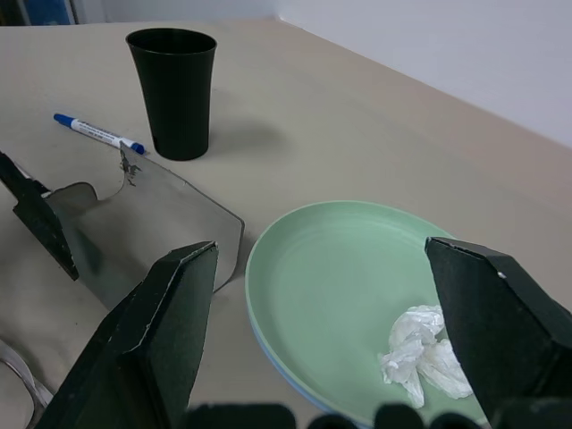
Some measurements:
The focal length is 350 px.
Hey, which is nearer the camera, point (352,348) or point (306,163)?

Pretty sure it's point (352,348).

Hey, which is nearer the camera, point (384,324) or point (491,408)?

Pretty sure it's point (491,408).

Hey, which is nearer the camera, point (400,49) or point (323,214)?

Pretty sure it's point (323,214).

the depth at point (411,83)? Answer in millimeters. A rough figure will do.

Close to 574 mm.

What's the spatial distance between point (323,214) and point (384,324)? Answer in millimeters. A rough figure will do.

My estimate is 93 mm.

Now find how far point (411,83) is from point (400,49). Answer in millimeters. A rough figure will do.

Straight line: 109 mm.

